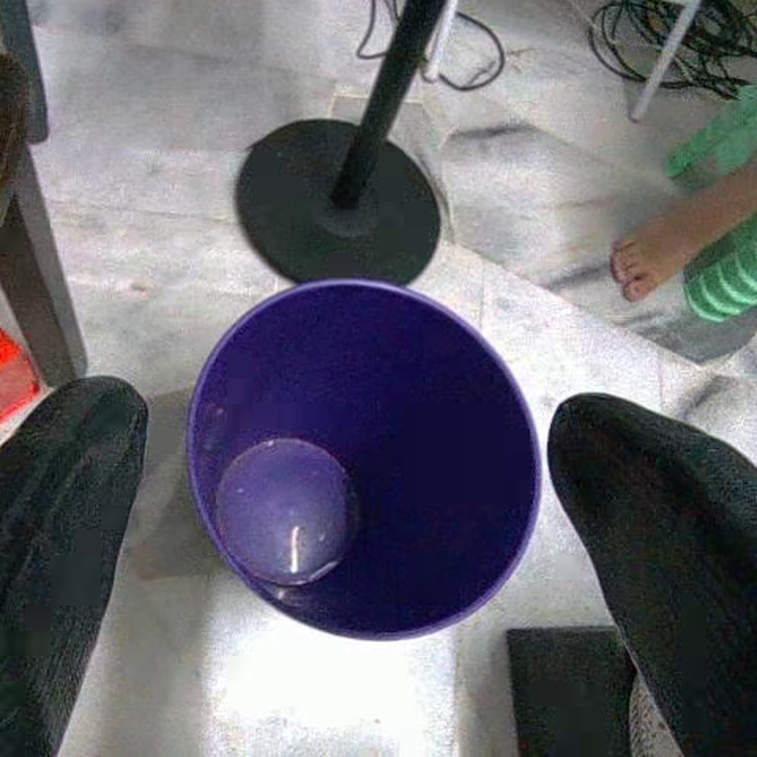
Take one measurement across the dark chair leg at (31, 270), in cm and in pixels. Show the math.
Actual size ≈ 4.7 cm
Endpoints: (0, 279), (59, 263)
Size in the image = √((59 - 0)² + (279 - 263)²) = 61 px
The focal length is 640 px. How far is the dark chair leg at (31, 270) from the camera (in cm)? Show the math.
Depth = focal length × actual size / size in the image = 640 × 4.7 / 61 = 49.3 cm
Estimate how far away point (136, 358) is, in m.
0.76
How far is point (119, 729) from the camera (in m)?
0.63
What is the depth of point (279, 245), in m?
0.84
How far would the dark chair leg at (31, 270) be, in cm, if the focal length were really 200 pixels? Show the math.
Depth = focal length × actual size / size in the image = 200 × 4.7 / 61 = 15.4 cm
